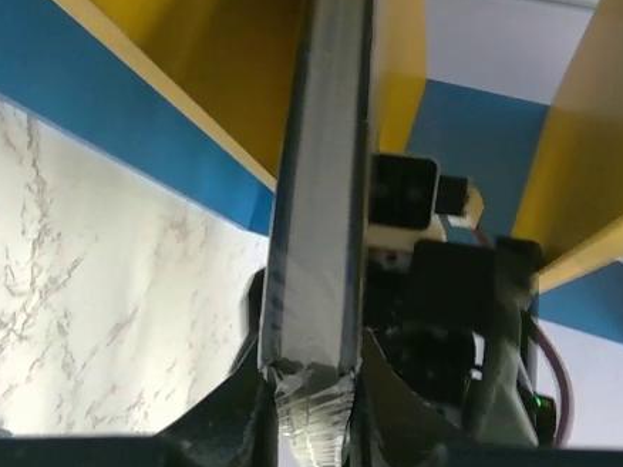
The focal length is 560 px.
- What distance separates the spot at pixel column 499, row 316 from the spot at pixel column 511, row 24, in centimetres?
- 56.6 centimetres.
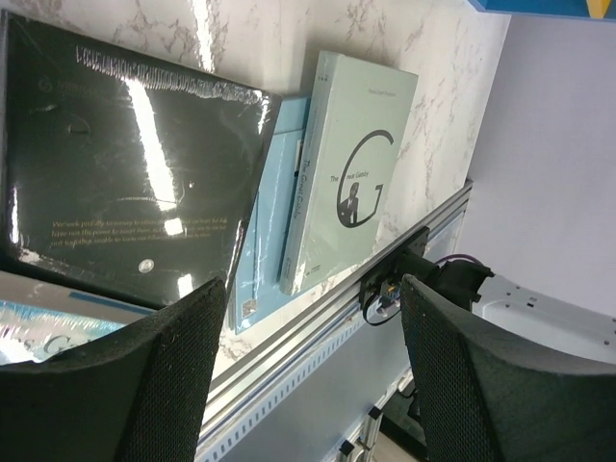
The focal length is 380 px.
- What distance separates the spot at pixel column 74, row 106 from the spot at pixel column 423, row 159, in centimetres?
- 47.7 centimetres.
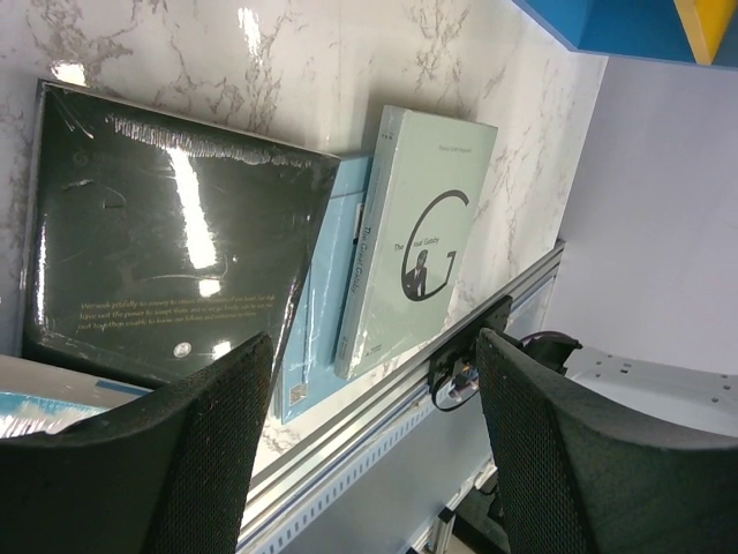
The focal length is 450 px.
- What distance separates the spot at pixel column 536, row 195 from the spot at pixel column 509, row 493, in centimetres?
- 58.3 centimetres.
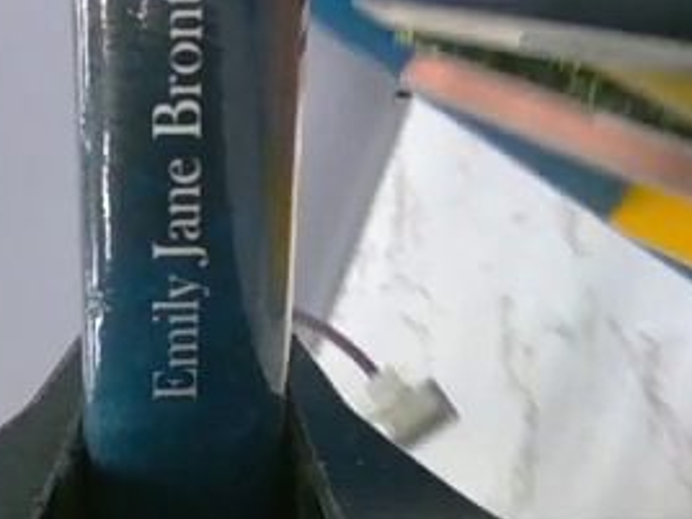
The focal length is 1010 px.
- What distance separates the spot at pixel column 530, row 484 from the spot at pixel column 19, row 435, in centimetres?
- 69.2 centimetres.
